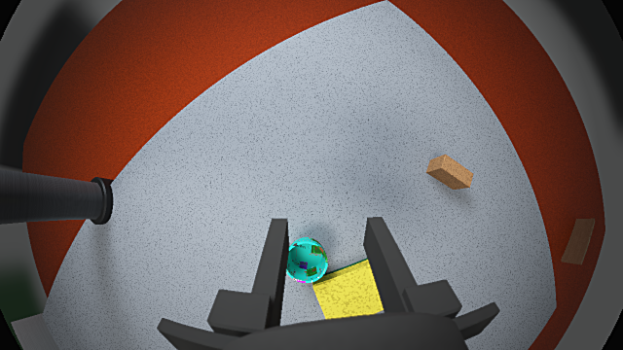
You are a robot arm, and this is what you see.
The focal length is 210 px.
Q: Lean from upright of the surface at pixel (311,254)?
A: about 90 deg
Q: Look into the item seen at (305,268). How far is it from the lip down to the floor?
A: about 3.8 centimetres
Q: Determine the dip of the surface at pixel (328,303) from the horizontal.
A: about 0 deg
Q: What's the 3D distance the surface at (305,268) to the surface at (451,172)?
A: about 22.1 centimetres
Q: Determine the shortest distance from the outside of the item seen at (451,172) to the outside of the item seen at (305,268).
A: about 17.2 centimetres
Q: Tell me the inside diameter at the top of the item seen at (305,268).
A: about 4.3 centimetres
